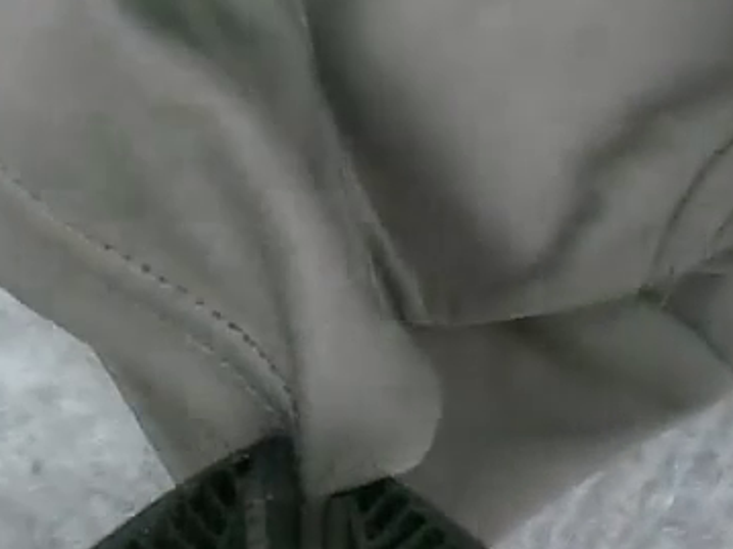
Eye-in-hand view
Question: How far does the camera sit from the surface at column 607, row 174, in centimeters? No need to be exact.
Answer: Around 16 centimeters.

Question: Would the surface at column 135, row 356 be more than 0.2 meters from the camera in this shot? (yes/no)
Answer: no

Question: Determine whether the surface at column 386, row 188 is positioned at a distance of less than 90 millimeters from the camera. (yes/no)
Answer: no

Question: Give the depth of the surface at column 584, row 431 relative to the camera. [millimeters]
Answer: The camera is 165 millimeters from the surface at column 584, row 431.

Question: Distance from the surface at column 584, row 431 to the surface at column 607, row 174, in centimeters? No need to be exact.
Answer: My estimate is 5 centimeters.

